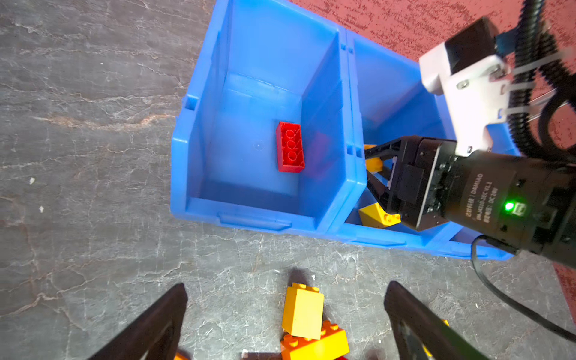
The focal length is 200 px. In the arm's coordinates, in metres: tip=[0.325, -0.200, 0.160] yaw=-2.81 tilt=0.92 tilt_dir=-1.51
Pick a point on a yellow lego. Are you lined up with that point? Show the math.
Yellow lego: pixel (328, 348)
Going straight down, the gripper lands at: (237, 282)
Gap right in the image ≈ 0.091 m
Gap up in the image ≈ -0.057 m
Image right, in the arm's axes = (cos(yaw), sin(yaw)) = (cos(-2.81), sin(-2.81)) = (-0.946, -0.326)
Image up, in the arm's axes = (-sin(yaw), cos(yaw)) = (0.326, -0.946)
Move = gap right × image right + gap up × image up = 0.091 × (-0.946, -0.326) + (-0.057) × (0.326, -0.946) = (-0.105, 0.024) m
Goal = tip + move = (0.325, -0.200) + (-0.105, 0.024) = (0.220, -0.176) m
Distance to move = √((-0.105)² + 0.024²) = 0.108 m
Lined up (within 0.02 m)? 0.108 ≥ 0.02, so no
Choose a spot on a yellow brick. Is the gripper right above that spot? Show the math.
Yellow brick: pixel (304, 300)
Going straight down, the gripper lands at: (237, 282)
Gap right in the image ≈ 0.066 m
Gap up in the image ≈ -0.016 m
Image right, in the arm's axes = (cos(yaw), sin(yaw)) = (cos(-2.81), sin(-2.81)) = (-0.946, -0.326)
Image up, in the arm's axes = (-sin(yaw), cos(yaw)) = (0.326, -0.946)
Move = gap right × image right + gap up × image up = 0.066 × (-0.946, -0.326) + (-0.016) × (0.326, -0.946) = (-0.068, -0.006) m
Goal = tip + move = (0.325, -0.200) + (-0.068, -0.006) = (0.257, -0.206) m
Distance to move = √((-0.068)² + (-0.006)²) = 0.068 m
Lined up (within 0.02 m)? 0.068 ≥ 0.02, so no
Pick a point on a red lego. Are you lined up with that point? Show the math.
Red lego: pixel (289, 134)
Going straight down, the gripper lands at: (237, 282)
Gap right in the image ≈ 0.053 m
Gap up in the image ≈ 0.179 m
Image right, in the arm's axes = (cos(yaw), sin(yaw)) = (cos(-2.81), sin(-2.81)) = (-0.946, -0.326)
Image up, in the arm's axes = (-sin(yaw), cos(yaw)) = (0.326, -0.946)
Move = gap right × image right + gap up × image up = 0.053 × (-0.946, -0.326) + 0.179 × (0.326, -0.946) = (0.008, -0.187) m
Goal = tip + move = (0.325, -0.200) + (0.008, -0.187) = (0.333, -0.387) m
Distance to move = √(0.008² + (-0.187)²) = 0.187 m
Lined up (within 0.02 m)? 0.187 ≥ 0.02, so no
